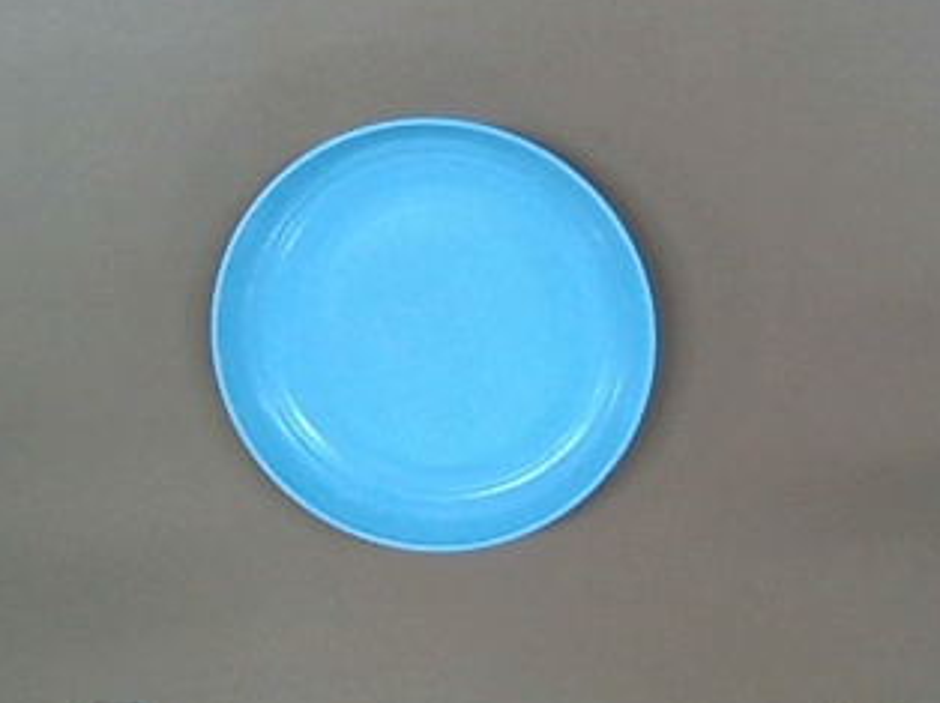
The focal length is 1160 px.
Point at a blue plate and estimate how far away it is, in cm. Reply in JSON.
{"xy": [435, 336], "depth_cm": 54.0}
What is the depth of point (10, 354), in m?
0.550
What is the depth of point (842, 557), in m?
0.564
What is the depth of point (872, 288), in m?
0.538
